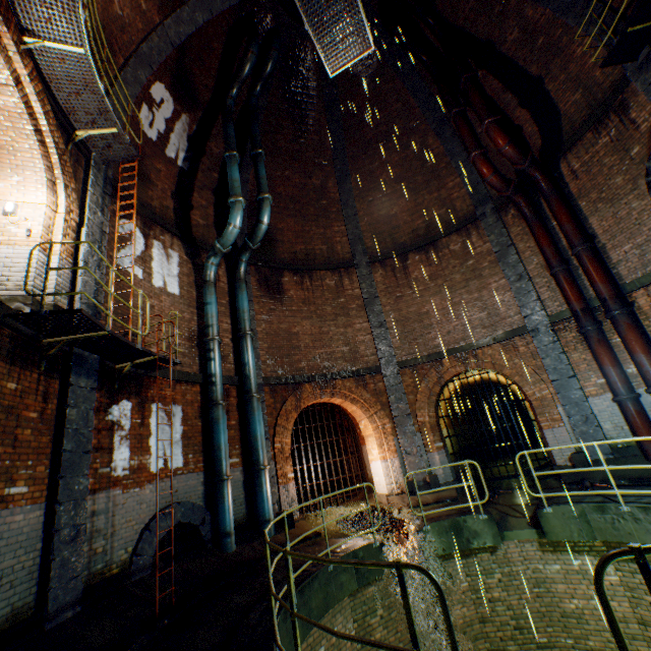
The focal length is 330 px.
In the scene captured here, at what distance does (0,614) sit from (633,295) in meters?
14.6

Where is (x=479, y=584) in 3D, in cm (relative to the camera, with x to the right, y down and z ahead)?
(374, 629, 791)

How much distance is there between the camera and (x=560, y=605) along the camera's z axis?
24.1 ft

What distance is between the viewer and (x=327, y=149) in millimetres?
15023

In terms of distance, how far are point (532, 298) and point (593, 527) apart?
273 inches

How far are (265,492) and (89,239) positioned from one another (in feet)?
25.8

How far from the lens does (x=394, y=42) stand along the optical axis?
1280 centimetres

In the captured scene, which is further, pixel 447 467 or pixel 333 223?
pixel 333 223

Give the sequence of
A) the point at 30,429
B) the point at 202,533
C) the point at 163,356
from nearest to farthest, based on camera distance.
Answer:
1. the point at 30,429
2. the point at 163,356
3. the point at 202,533

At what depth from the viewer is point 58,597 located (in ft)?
16.1

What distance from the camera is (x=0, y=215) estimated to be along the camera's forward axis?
19.6 ft

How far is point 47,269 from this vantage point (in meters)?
5.09

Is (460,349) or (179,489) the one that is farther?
(460,349)

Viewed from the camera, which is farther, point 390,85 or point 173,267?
point 390,85

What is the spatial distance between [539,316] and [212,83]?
14420 mm

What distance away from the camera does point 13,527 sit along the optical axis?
4.60 metres

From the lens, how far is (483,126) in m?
10.3

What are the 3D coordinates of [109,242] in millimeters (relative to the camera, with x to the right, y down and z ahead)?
(-5427, -2081, 8172)

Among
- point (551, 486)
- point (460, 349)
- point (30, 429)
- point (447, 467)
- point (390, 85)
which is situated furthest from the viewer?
point (390, 85)

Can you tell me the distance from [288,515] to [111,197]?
10091mm

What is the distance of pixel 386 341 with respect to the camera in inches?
525

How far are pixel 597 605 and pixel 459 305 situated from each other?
9.12m

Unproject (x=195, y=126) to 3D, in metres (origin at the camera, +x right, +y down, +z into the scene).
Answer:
(-4.80, -7.36, 12.04)
